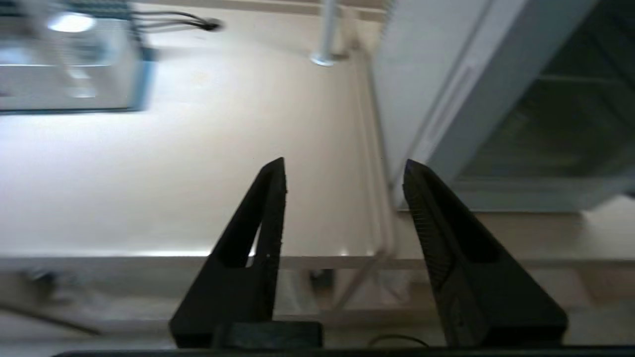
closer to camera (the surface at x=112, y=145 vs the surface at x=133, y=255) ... the surface at x=133, y=255
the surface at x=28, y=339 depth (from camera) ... 86 cm
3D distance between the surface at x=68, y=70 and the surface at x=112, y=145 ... 13 cm
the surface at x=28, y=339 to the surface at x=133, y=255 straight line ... 71 cm
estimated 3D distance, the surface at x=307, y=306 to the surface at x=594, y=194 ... 72 cm
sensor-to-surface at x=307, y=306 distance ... 93 cm
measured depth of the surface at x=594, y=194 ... 55 cm
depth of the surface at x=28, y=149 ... 55 cm
